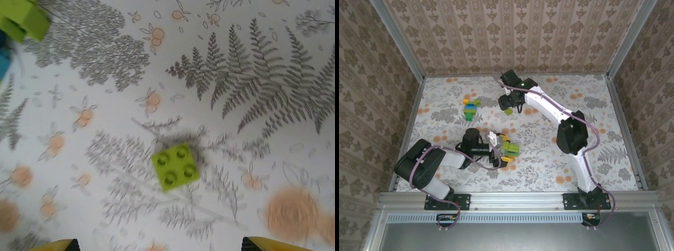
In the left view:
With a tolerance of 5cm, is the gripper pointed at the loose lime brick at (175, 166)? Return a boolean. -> true
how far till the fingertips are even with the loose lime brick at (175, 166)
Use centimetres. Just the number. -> 10.7
